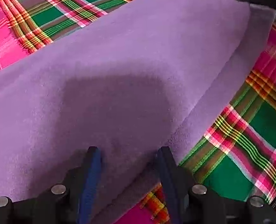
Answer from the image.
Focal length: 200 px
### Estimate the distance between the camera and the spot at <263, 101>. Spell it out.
sixteen centimetres

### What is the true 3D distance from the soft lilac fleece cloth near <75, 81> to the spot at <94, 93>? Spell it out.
two centimetres

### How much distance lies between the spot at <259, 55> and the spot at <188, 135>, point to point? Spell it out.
fourteen centimetres

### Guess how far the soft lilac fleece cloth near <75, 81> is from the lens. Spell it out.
fifteen centimetres

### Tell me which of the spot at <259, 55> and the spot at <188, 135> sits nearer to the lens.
the spot at <188, 135>

